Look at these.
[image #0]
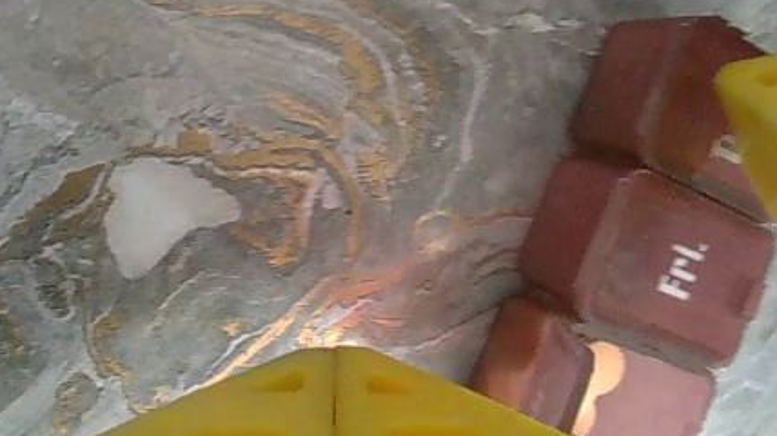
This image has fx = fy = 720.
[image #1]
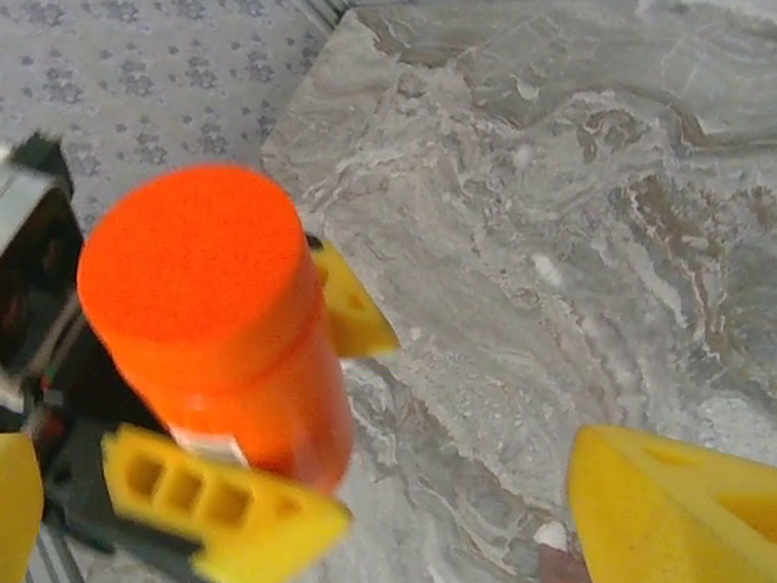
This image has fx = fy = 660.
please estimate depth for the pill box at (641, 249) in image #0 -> Approximately 4.8 in
